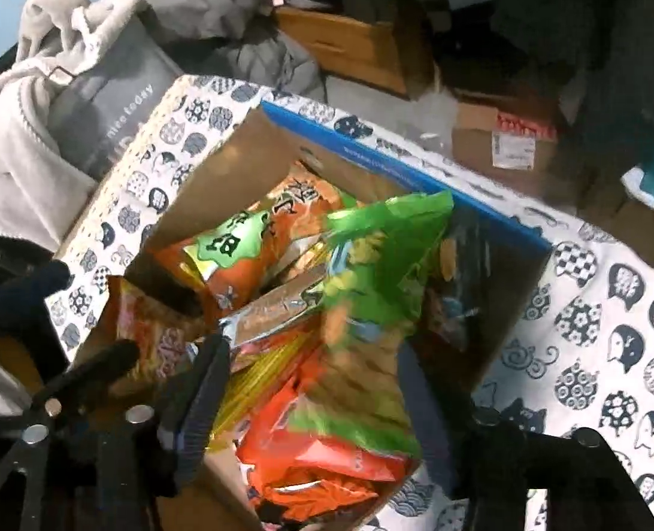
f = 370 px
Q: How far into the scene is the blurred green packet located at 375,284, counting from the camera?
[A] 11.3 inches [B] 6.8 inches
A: [B] 6.8 inches
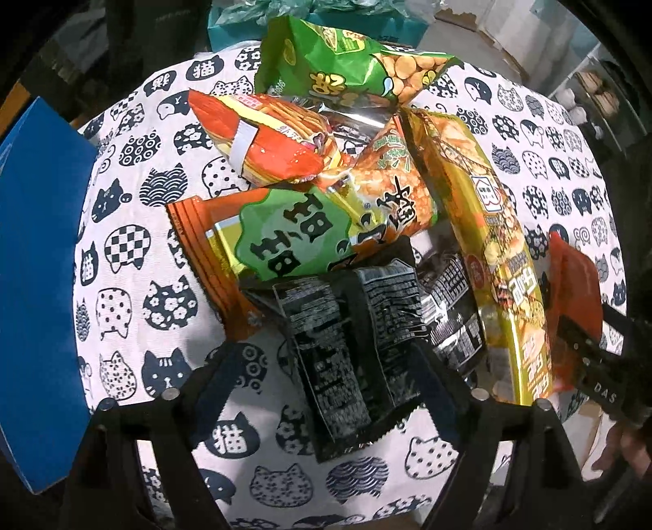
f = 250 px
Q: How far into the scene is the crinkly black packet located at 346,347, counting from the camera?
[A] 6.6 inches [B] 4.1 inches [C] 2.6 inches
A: [B] 4.1 inches
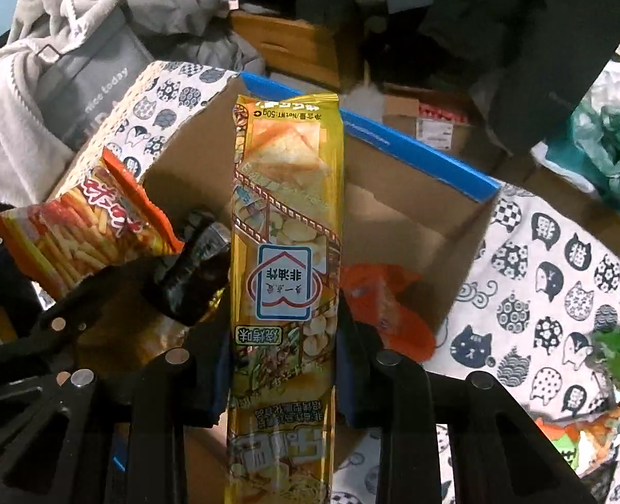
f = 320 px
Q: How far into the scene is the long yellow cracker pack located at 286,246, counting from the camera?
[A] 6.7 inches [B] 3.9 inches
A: [B] 3.9 inches
